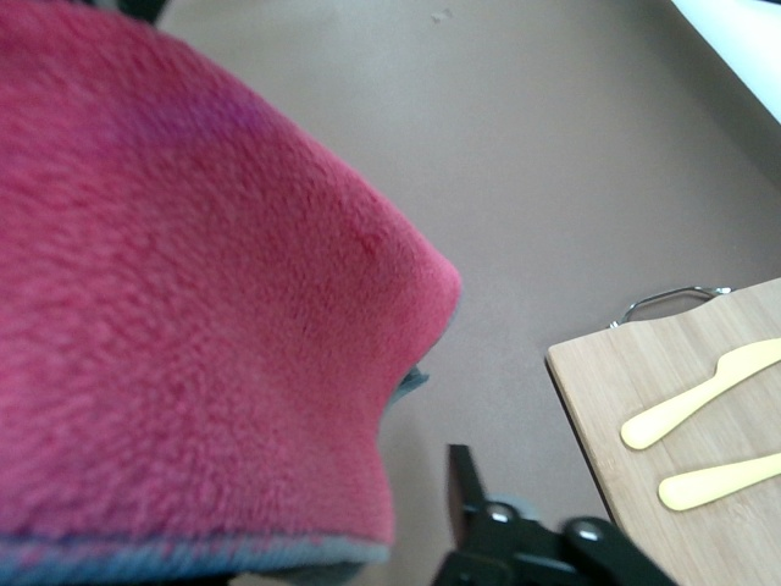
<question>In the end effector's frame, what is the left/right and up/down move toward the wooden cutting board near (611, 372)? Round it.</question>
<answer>It's 19 centimetres right and 3 centimetres down in the gripper's frame.</answer>
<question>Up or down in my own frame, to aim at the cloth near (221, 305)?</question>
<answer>Direction: up.</answer>
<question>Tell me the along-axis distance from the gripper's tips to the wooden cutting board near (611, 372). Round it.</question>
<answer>Approximately 22 centimetres.</answer>
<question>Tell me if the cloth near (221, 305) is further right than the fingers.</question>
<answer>nope</answer>
